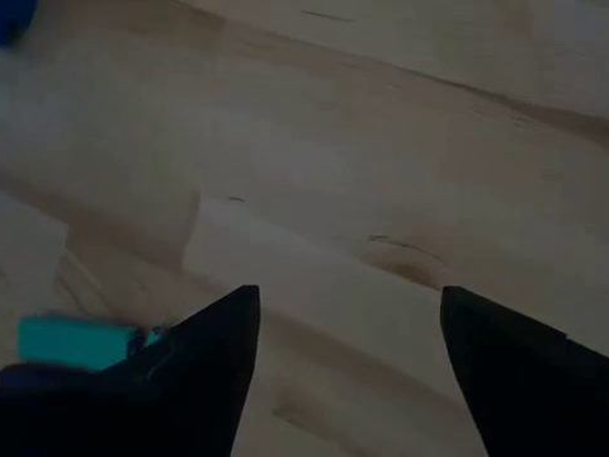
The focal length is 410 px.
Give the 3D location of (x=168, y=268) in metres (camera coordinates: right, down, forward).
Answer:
(-0.076, 0.022, 0.231)

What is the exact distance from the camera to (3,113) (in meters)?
0.264

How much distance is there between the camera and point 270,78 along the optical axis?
0.212 m

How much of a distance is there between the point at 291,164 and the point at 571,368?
0.165m

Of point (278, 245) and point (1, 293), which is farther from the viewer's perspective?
point (1, 293)

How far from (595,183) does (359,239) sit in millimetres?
104

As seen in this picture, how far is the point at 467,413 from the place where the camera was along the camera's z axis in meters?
0.187

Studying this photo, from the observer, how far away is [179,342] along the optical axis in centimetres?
7.2

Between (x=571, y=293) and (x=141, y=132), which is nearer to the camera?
(x=571, y=293)

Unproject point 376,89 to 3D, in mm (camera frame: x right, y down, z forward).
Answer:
(34, -67, 196)

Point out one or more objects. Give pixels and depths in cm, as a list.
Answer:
- cyan block [76,342]: 23.2 cm

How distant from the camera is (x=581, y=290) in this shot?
17.3 cm

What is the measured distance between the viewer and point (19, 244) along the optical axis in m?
0.262

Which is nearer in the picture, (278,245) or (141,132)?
(278,245)

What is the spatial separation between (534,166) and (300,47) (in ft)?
0.410

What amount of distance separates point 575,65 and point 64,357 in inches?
11.69

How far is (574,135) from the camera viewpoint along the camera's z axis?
0.567 feet

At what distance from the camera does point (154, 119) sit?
9.13 inches
